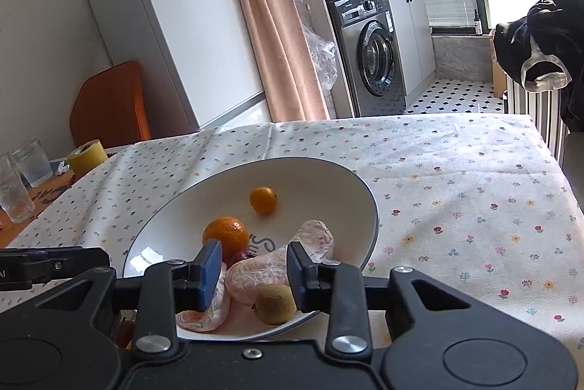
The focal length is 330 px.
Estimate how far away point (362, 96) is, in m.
1.687
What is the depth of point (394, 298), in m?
0.078
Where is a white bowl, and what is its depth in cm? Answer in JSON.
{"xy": [321, 189], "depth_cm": 28.7}
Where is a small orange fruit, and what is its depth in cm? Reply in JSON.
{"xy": [263, 200], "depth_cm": 30.2}
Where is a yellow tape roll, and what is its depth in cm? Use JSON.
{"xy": [89, 155], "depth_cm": 59.7}
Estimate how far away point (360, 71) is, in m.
1.638
